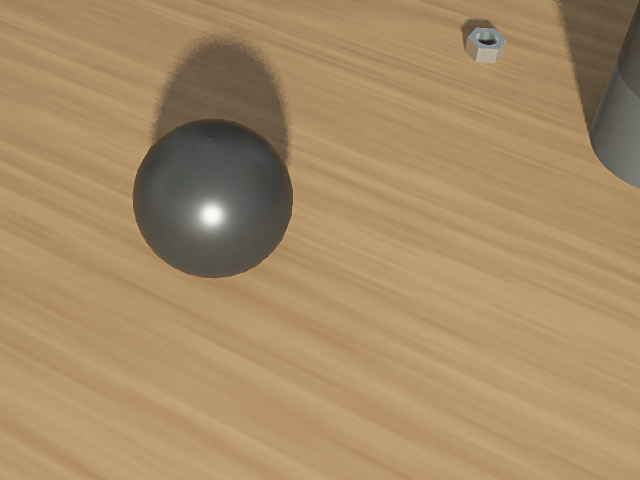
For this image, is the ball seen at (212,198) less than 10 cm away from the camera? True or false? false
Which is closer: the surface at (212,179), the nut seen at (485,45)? Going with the surface at (212,179).
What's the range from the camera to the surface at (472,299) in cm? It's about 30.9 cm away.
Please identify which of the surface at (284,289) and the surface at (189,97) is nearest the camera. Closer: the surface at (284,289)
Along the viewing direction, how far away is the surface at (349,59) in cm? It's roughly 39.7 cm from the lens.
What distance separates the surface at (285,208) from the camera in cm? About 28.8 cm from the camera.
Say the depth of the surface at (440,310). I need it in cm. The surface at (440,310) sits about 30.5 cm away.
